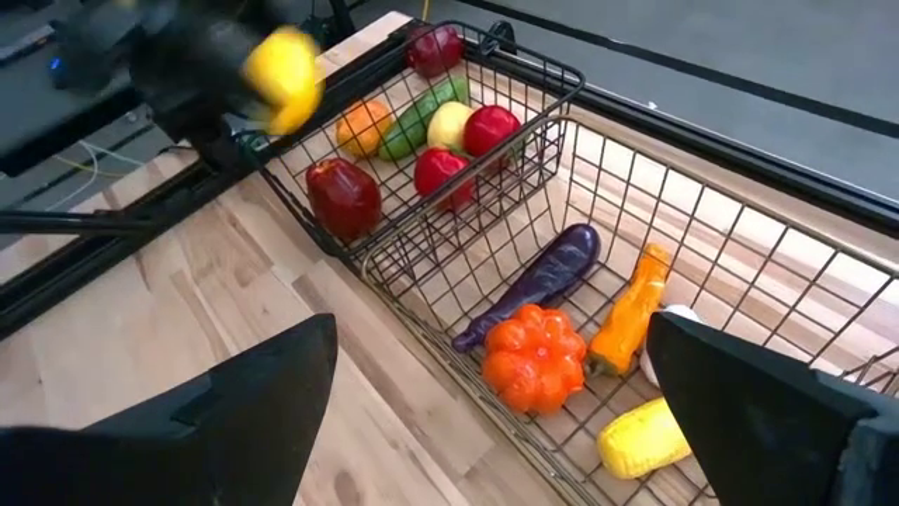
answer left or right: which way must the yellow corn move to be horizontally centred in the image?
left
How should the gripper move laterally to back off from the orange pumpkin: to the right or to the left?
left
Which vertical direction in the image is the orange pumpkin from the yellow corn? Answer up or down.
up
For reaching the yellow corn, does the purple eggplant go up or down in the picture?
down
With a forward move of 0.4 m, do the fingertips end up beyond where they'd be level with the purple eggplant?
Yes
